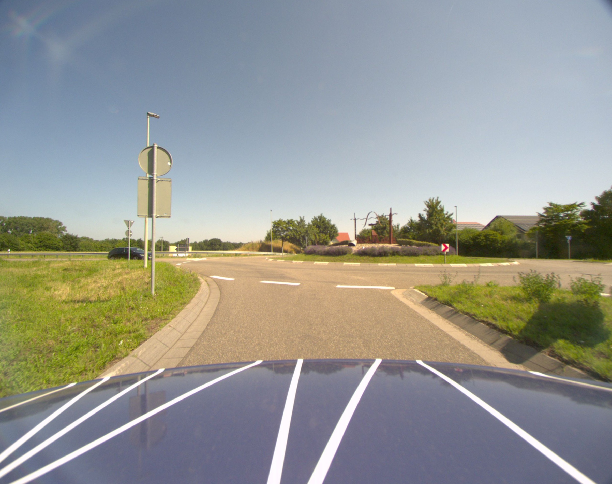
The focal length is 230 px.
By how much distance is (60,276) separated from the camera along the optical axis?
1285cm

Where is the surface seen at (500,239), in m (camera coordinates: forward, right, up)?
(37.01, 30.40, 0.42)

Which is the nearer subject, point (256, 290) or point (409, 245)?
point (256, 290)

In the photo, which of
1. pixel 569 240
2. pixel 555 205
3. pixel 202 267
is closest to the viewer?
pixel 202 267

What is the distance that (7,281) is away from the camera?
1026 centimetres

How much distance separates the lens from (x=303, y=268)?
13927mm

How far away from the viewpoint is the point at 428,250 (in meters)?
17.6

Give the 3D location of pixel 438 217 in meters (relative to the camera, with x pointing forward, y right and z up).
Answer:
(42.27, 23.89, 4.47)

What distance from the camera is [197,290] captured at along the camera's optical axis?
7.03 meters

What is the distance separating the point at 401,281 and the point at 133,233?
66.3ft

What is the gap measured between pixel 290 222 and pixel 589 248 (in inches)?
1711

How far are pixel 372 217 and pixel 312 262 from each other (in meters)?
9.54

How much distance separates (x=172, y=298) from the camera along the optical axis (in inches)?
237

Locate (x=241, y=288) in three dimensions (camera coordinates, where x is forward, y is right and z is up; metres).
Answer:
(8.07, -2.28, -1.64)

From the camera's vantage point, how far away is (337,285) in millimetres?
8320

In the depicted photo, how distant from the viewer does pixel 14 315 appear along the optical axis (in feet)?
16.8

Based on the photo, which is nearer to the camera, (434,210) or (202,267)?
(202,267)

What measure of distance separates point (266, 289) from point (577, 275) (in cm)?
1467

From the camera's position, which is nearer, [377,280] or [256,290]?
[256,290]

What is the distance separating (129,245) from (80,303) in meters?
13.7

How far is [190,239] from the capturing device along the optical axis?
2546 centimetres

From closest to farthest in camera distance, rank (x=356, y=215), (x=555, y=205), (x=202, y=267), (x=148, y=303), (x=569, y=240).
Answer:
(x=148, y=303)
(x=202, y=267)
(x=356, y=215)
(x=569, y=240)
(x=555, y=205)

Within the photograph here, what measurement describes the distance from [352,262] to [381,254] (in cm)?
232
